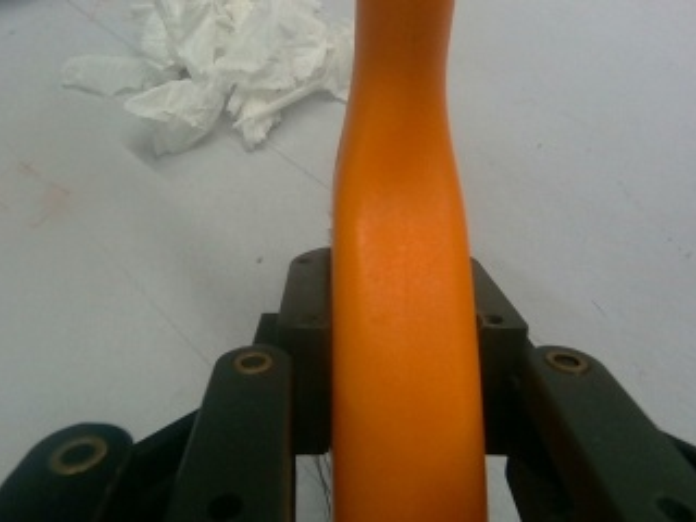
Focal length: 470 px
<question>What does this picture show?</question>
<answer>A dark gripper is holding a smooth orange object, with crumpled white material lying on a pale surface behind it.</answer>
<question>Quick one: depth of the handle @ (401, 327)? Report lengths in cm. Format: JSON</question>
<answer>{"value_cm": 7.4}</answer>
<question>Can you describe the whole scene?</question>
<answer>A long, smooth orange object that looks like a handle runs up the middle of the view, held between the dark jaws of a gripper. The surface below is pale, with a few faint marks and lines. A crumpled heap of thin white material, which looks like tissue or paper, lies toward the upper left.</answer>
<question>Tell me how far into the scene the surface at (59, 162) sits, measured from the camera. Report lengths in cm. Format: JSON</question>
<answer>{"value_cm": 24.3}</answer>
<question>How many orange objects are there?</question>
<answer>Just one.</answer>
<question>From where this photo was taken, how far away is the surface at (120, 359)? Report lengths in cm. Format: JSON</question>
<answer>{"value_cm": 18.9}</answer>
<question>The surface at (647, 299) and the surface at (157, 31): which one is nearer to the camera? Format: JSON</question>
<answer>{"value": "surface at (647, 299)"}</answer>
